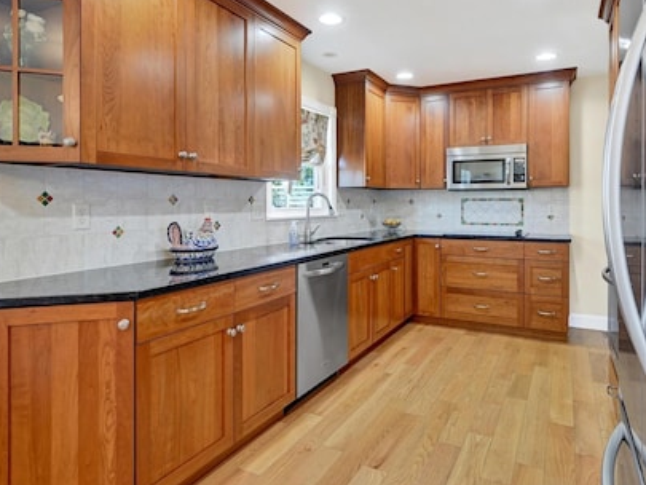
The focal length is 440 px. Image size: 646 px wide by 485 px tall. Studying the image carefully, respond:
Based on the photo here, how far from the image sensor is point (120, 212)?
2.31m

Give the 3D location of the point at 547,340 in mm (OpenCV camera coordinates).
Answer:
(2028, 870, 3845)

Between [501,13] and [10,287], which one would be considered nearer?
[10,287]

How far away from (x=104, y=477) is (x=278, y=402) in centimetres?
96

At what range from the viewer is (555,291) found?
3743 mm

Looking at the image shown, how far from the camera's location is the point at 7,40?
1.73 m

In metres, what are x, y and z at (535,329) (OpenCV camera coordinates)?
(1.94, 0.78, 3.89)

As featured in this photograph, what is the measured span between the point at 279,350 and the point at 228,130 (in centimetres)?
126

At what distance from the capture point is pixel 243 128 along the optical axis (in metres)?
2.55

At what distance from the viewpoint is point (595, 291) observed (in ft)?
13.6

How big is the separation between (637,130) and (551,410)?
7.37 ft

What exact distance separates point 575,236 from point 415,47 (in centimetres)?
250

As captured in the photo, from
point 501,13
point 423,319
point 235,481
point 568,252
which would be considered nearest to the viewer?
point 235,481

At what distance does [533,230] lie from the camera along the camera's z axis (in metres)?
4.35

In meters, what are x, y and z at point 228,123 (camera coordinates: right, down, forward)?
(-0.52, -0.67, 2.44)

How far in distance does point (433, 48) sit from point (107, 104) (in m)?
2.45

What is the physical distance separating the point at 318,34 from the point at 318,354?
223cm

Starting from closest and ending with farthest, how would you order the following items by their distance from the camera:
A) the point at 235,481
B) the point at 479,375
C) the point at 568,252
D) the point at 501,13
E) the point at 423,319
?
the point at 235,481 < the point at 501,13 < the point at 479,375 < the point at 568,252 < the point at 423,319

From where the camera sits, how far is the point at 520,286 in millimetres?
3895

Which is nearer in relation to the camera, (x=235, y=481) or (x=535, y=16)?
(x=235, y=481)

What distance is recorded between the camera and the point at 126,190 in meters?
2.33

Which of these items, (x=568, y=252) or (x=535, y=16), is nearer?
(x=535, y=16)

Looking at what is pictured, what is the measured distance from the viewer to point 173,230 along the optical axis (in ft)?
8.16
